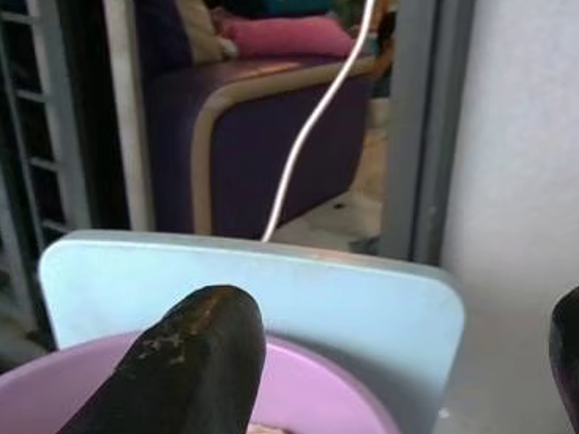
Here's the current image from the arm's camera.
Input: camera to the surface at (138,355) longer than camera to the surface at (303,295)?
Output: No.
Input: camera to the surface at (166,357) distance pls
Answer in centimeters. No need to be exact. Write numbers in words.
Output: Eight centimetres.
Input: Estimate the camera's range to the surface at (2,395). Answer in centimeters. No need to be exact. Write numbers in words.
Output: Forty-seven centimetres.
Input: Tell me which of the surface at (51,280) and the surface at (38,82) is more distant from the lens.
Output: The surface at (38,82).
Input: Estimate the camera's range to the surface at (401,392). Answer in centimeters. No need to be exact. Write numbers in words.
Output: Fifty-one centimetres.
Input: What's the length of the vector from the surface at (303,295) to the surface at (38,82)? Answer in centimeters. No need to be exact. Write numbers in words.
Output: Ninety-three centimetres.
